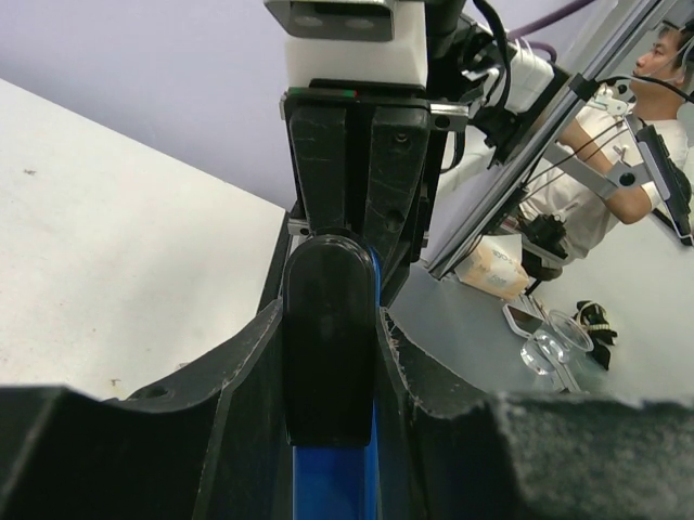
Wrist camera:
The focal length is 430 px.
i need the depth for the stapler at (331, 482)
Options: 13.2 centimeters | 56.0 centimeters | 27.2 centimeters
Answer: 13.2 centimeters
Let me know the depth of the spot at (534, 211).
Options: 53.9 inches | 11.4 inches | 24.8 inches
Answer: 53.9 inches
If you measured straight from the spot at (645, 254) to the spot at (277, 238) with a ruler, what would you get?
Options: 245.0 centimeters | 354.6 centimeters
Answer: 245.0 centimeters
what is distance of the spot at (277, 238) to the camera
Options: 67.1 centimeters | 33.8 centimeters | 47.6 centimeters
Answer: 67.1 centimeters
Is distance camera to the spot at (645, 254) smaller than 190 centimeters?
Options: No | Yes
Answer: No
